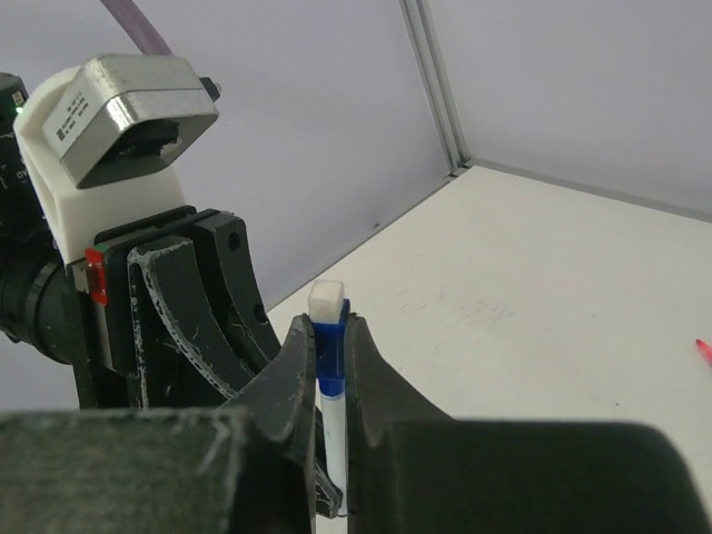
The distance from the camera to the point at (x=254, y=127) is 67.4 cm.
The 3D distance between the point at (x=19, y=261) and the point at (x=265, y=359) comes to 11.2 cm.
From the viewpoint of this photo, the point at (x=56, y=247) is 19.9 cm away.
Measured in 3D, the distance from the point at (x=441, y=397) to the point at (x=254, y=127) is 44.4 cm.
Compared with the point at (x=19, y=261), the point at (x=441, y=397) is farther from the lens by 27.9 cm.
